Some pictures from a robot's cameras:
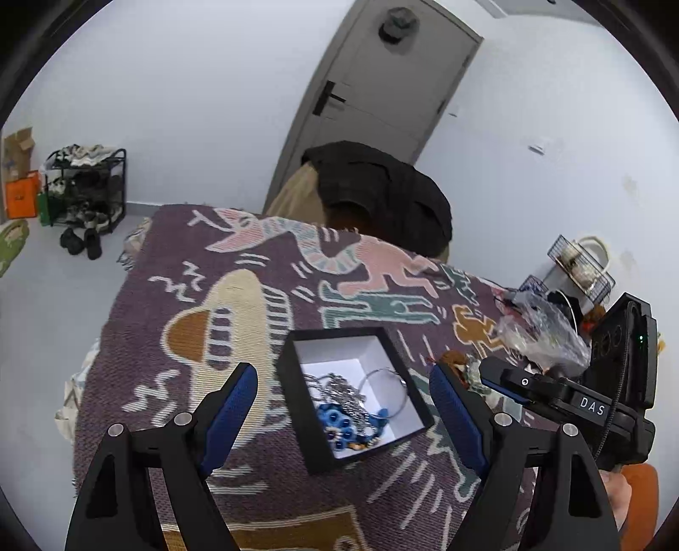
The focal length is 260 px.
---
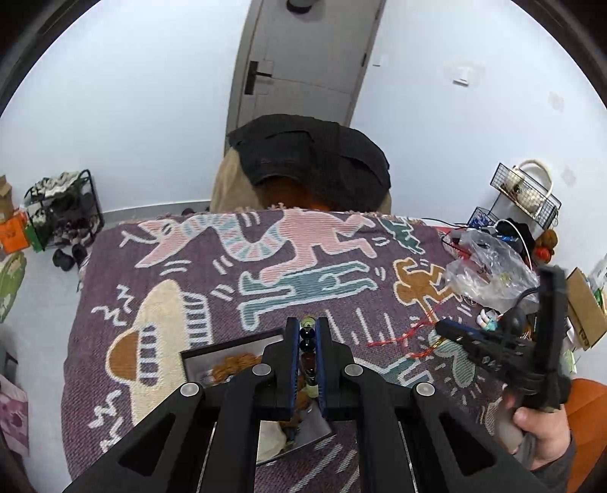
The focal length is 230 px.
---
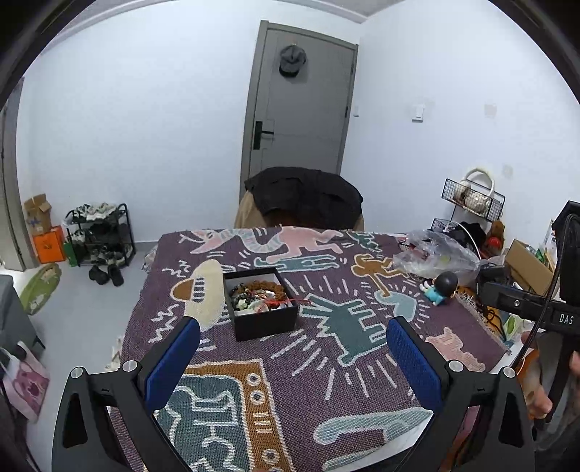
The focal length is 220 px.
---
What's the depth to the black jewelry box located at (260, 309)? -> 34.9 centimetres
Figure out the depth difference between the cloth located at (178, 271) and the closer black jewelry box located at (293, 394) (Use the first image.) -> 7.1 centimetres
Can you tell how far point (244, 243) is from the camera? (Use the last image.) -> 61.5 centimetres
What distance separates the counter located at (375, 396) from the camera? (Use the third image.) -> 26.5 centimetres
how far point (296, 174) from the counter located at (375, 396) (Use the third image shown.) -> 80.6 centimetres
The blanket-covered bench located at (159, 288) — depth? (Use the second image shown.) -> 27.7 centimetres
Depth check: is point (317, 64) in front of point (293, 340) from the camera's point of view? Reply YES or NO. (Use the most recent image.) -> NO
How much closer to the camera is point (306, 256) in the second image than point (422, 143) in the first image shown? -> 115.3 centimetres
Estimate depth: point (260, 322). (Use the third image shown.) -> 33.0 centimetres
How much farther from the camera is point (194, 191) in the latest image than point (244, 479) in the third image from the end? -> 150.1 centimetres
